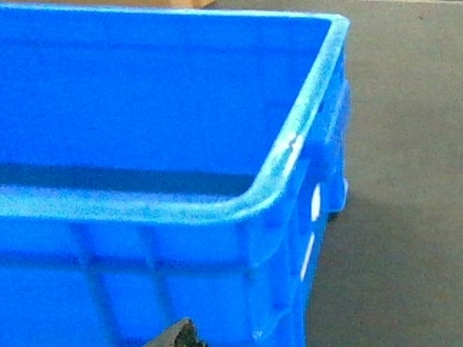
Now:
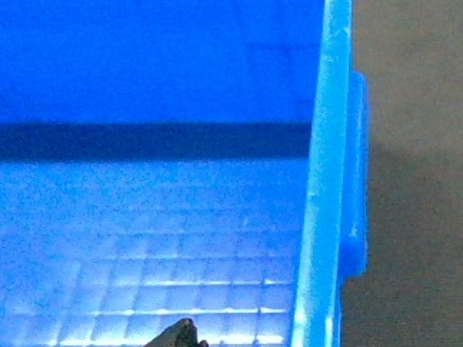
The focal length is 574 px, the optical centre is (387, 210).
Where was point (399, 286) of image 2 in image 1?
[369, 282]
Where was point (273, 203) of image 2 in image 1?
hidden
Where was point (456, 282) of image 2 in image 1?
[419, 283]
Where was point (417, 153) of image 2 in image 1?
[395, 205]
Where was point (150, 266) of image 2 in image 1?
hidden
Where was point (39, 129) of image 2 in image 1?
[88, 170]
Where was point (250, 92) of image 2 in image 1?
[263, 143]
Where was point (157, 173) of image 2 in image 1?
[178, 201]
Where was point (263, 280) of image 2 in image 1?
hidden
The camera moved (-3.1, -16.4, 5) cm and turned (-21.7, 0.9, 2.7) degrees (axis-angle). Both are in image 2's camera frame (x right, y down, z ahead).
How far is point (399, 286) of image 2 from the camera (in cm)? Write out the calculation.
Match in image 1: (369, 282)
Lens distortion: small
With the camera's turn undone = (369, 282) rotated by (21.7, -0.9, -2.7) degrees = (358, 62)
Shift in y = 62 - 286 = -224 px
Pixels from centre = 62 - 210 = -148 px
Depth = (focal length * move down - pixels from centre * move ahead) / shift = (574 * (-16.4) - (-148) * 5) / (-224) = (-9413.6 - (-740)) / (-224) = -8673.6 / (-224) = 38.7 cm
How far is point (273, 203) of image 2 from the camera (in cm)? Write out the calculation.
Match in image 1: hidden, so can't triangulate
Depth ≈ 41.7 cm
